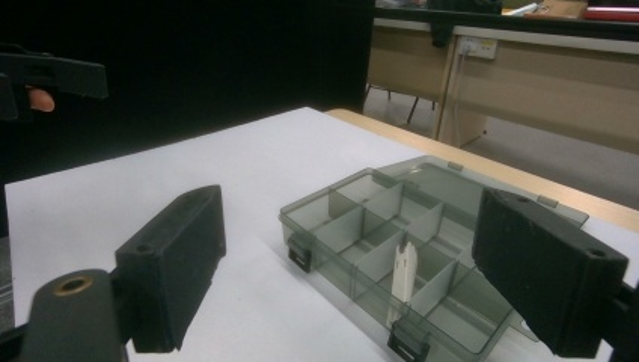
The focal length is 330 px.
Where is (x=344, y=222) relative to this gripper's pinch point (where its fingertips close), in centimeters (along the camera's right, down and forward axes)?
(1.4, 3.1, 18.8)

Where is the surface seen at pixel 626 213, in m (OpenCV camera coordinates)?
(0.371, 0.039, 0.393)

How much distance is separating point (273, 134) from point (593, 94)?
51.18 inches

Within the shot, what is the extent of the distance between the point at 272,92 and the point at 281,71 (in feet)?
0.241

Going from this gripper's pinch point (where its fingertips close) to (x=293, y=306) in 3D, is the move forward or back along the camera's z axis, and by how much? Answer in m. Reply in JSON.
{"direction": "forward", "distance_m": 0.150}

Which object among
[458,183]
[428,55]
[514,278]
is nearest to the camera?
[514,278]

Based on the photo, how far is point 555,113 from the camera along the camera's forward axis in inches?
52.46

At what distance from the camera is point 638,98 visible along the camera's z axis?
1.123 metres

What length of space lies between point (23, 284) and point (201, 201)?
320 mm

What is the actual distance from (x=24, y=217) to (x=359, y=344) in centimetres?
38.4

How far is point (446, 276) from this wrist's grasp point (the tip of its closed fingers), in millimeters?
175

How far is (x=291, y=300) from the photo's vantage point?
26.8 centimetres

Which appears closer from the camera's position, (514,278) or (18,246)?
(514,278)

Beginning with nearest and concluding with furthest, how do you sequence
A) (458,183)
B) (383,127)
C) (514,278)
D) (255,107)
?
(514,278), (458,183), (383,127), (255,107)

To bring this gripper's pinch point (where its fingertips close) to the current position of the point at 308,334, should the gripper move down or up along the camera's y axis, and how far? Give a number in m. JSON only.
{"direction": "down", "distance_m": 0.107}

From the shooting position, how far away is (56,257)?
1.013 ft

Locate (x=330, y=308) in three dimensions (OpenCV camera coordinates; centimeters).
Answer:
(1.0, 10.2, 26.2)

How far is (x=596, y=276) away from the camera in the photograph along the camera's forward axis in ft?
0.176

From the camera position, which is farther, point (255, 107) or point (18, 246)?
point (255, 107)

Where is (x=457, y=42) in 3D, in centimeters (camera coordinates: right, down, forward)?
(64.0, -63.7, 150.5)

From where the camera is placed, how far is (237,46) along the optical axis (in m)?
0.877

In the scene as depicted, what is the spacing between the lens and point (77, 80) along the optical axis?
0.810 ft

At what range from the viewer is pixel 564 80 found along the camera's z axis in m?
1.264

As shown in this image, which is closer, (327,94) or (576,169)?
(327,94)

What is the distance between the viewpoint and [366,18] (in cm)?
133.1

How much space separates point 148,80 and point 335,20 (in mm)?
704

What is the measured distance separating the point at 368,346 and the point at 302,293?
0.068 meters
